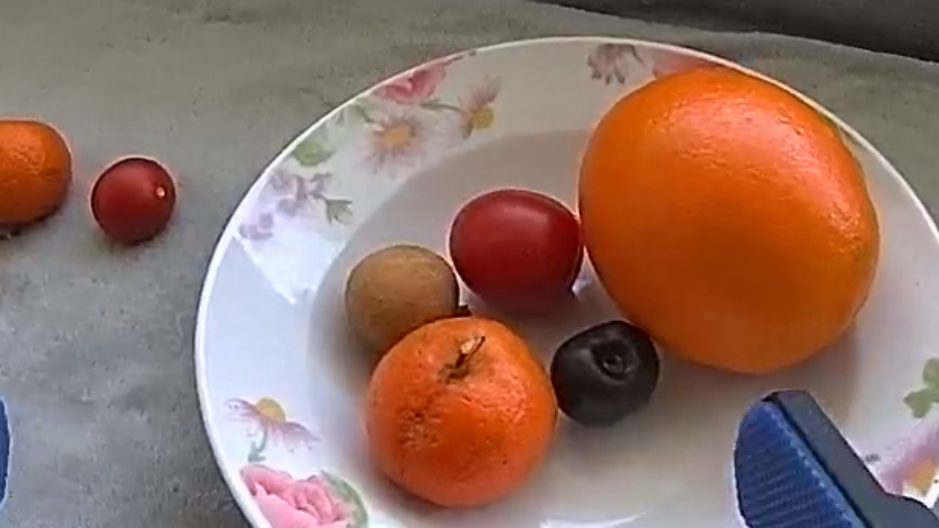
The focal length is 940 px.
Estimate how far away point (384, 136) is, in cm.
25.7
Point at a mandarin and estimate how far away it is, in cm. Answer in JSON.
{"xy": [461, 409], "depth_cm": 18.2}
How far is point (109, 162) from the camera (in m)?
0.302
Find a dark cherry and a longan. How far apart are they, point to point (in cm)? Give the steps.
Dark cherry: pixel (605, 371), depth: about 19.5 cm
Longan: pixel (401, 295), depth: about 21.4 cm
Difference in the image plane: about 4.6 cm
Depth difference = 21.4 - 19.5 = 1.9 cm
Straight-line distance = sqrt(difference in the image plane^2 + depth difference^2) = sqrt(4.6^2 + 1.9^2) = 5.0 cm
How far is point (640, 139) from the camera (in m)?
0.199
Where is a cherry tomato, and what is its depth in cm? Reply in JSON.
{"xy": [514, 250], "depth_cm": 21.9}
